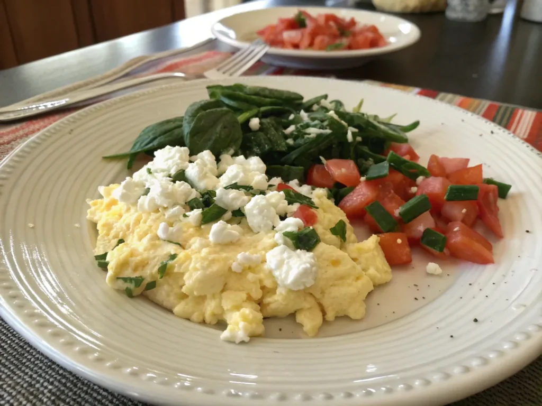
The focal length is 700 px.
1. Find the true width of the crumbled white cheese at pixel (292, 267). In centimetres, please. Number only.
2.1
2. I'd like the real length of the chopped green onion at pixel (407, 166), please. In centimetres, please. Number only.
2.2
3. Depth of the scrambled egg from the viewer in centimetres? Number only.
26.7
